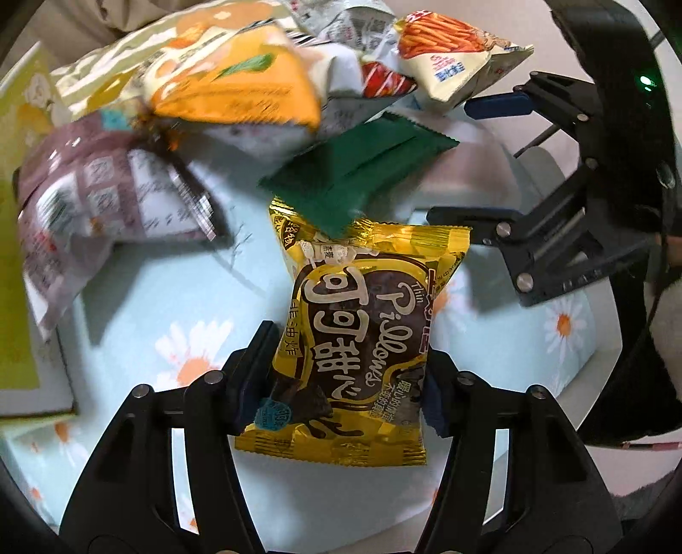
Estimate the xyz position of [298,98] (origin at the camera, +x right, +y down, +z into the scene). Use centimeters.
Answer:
(-1.4, -5.7, 7.7)

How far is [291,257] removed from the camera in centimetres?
10.0

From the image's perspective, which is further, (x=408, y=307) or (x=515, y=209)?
(x=515, y=209)

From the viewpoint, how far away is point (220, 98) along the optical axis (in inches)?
3.32

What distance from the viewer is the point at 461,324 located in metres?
0.14

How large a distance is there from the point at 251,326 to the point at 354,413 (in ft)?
0.21

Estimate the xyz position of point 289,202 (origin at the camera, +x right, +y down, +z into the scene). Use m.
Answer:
(-0.021, -0.026, 0.107)

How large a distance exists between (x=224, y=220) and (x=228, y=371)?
88 mm

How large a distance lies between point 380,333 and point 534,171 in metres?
0.22

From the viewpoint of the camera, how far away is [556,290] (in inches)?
3.46

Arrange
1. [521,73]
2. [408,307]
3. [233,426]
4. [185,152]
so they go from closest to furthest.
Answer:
[233,426] < [408,307] < [185,152] < [521,73]

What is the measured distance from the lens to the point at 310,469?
0.334 feet

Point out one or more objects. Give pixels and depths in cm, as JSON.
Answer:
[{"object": "light-blue daisy cloth", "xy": [171, 298], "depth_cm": 11.8}, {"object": "yellow snack packet", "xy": [362, 333], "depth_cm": 8.7}]

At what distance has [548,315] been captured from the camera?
148mm

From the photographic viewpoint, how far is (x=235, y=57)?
0.09m

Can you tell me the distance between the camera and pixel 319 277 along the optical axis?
9.2 cm

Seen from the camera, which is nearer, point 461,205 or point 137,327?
point 137,327

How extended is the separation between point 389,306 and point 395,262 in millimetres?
16
